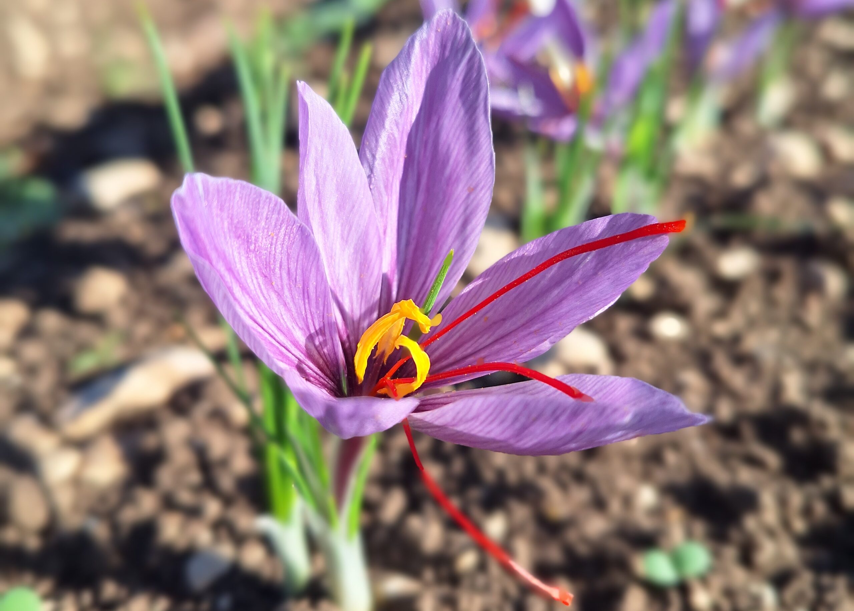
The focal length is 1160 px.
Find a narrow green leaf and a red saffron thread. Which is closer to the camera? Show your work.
Narrow green leaf: at (249, 110), depth: about 13.1 cm
Red saffron thread: at (549, 263), depth: about 10.4 cm
Depths: 10.4 < 13.1
Answer: red saffron thread
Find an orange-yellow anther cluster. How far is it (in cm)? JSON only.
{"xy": [395, 341], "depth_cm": 11.1}
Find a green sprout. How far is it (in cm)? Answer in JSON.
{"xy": [676, 564], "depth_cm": 14.6}
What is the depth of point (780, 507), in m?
0.157
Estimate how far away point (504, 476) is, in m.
0.159
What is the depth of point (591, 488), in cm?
15.9
